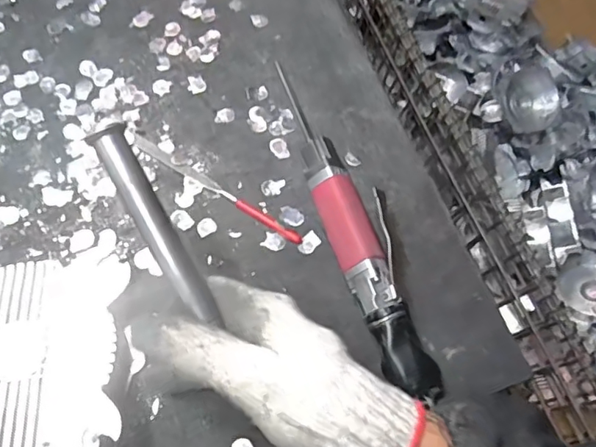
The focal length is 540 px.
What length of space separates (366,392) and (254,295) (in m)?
0.08

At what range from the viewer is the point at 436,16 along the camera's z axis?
4.000 ft

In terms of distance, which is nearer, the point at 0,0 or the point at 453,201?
the point at 0,0

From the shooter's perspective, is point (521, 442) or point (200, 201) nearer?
point (521, 442)

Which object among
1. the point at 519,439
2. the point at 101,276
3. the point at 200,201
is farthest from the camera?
the point at 200,201

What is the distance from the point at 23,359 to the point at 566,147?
103.7cm

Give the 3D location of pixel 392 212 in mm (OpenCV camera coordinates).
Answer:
(76, -9, 442)

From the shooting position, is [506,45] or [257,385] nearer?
[257,385]

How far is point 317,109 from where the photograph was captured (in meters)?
0.48

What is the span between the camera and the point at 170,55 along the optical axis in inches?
19.19

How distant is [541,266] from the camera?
3.411 feet

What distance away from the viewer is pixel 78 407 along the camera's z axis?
0.32 metres

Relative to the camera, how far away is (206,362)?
0.27m

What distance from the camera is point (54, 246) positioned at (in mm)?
405

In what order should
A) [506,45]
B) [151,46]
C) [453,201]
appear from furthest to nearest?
1. [506,45]
2. [453,201]
3. [151,46]

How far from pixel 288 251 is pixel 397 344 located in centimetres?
10.8

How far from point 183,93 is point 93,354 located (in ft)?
0.80

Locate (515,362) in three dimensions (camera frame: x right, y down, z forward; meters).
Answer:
(0.156, 0.100, 0.396)

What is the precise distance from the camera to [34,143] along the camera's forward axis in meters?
0.44

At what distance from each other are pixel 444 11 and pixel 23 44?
97.4cm

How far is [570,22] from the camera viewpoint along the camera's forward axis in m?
1.69

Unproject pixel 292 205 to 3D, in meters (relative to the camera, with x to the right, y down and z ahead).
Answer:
(-0.004, -0.015, 0.437)

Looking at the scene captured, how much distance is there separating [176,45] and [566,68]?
1.08m
